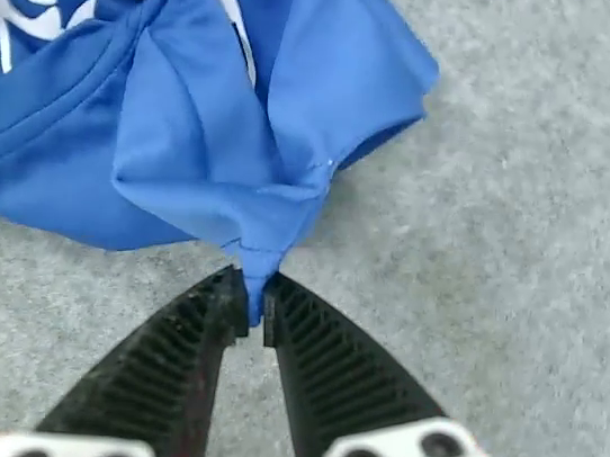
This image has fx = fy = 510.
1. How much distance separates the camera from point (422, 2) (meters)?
0.220 meters
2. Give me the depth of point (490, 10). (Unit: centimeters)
22.7 centimeters
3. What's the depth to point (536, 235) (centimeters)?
25.9 centimeters
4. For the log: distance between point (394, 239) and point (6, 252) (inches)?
6.7 inches
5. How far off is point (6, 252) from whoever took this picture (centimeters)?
20.9 centimeters
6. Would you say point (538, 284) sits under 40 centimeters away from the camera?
Yes
